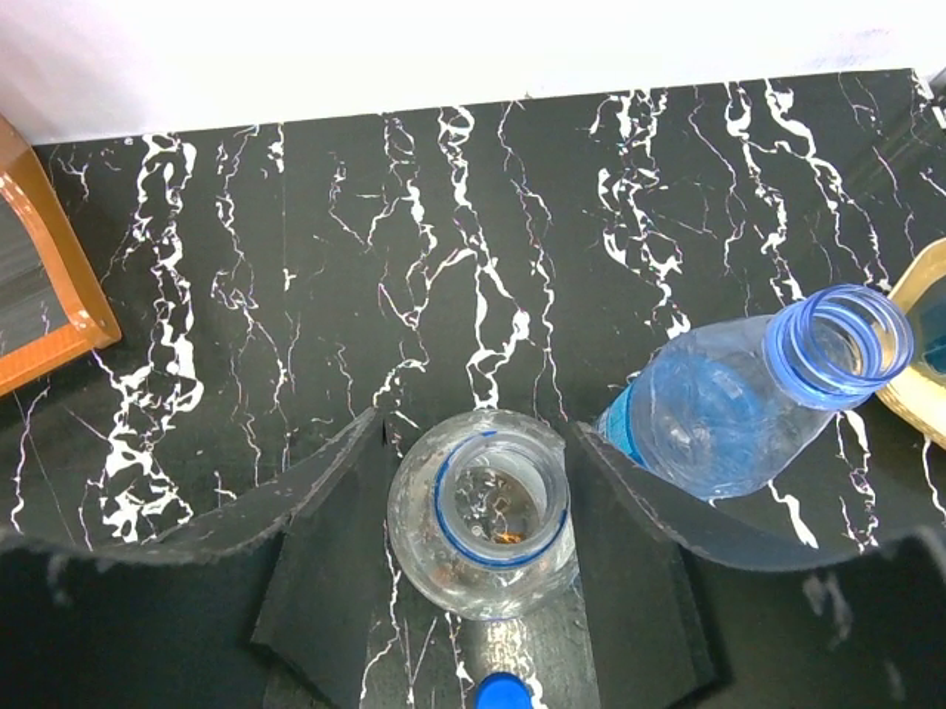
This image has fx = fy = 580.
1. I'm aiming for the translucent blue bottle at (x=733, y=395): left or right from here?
right
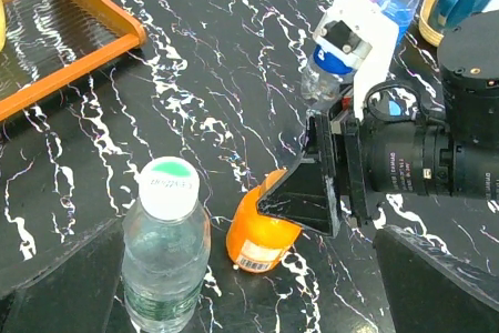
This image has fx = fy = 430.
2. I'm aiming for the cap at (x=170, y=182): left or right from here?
left
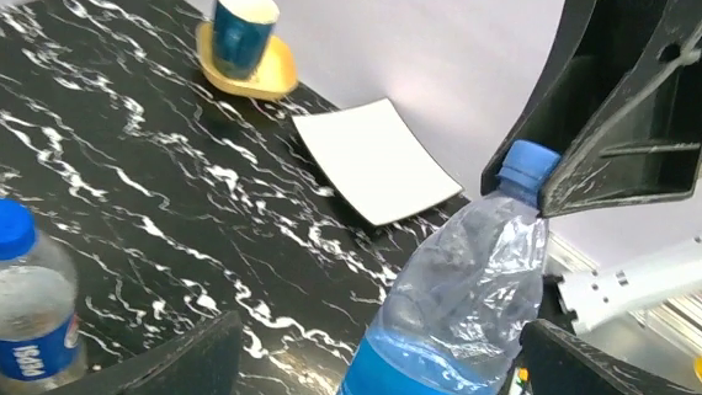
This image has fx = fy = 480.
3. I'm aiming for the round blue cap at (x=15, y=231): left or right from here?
left
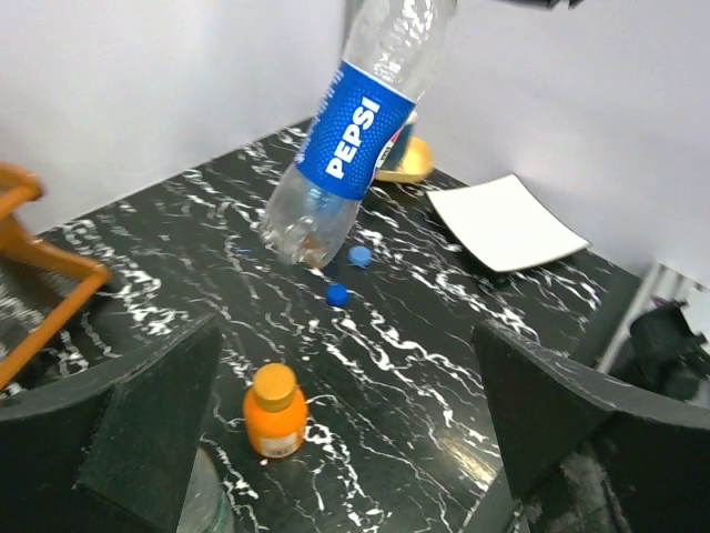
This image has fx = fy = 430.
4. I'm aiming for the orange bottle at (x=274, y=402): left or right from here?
left
